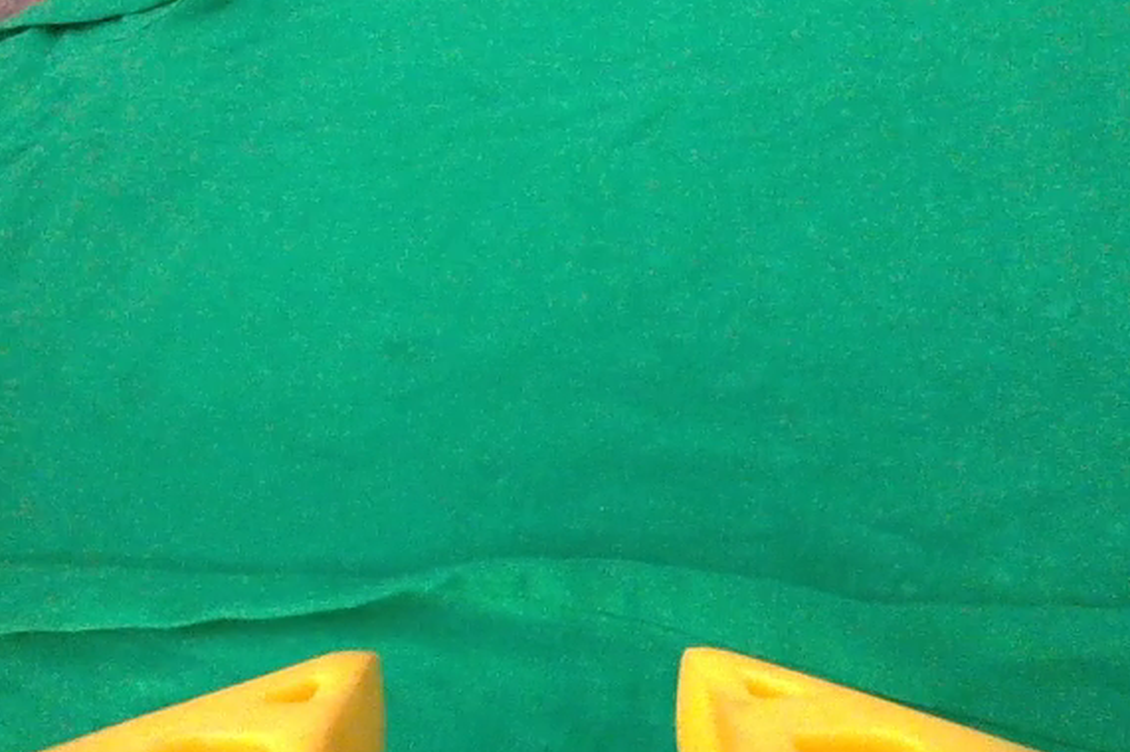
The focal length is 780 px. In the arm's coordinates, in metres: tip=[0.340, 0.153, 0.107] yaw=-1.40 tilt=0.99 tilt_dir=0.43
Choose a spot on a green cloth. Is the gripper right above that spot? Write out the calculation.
Green cloth: at (533, 311)
Spot straight below the gripper: (680, 737)
Error right in the image ≈ -0.032 m
Error up in the image ≈ 0.116 m
Image right, in the arm's axes = (cos(yaw), sin(yaw)) = (cos(-1.40), sin(-1.40)) = (0.170, -0.985)
Image up, in the arm's axes = (-sin(yaw), cos(yaw)) = (0.985, 0.170)
Move = error right * image right + error up * image up = -0.032 * (0.170, -0.985) + 0.116 * (0.985, 0.170) = (0.109, 0.051) m
Target = tip + move = (0.340, 0.153) + (0.109, 0.051) = (0.449, 0.204) m
Length of the move = sqrt(0.109^2 + 0.051^2) = 0.120 m
Lined up (within 0.02 m)? 0.120 >= 0.02, so no
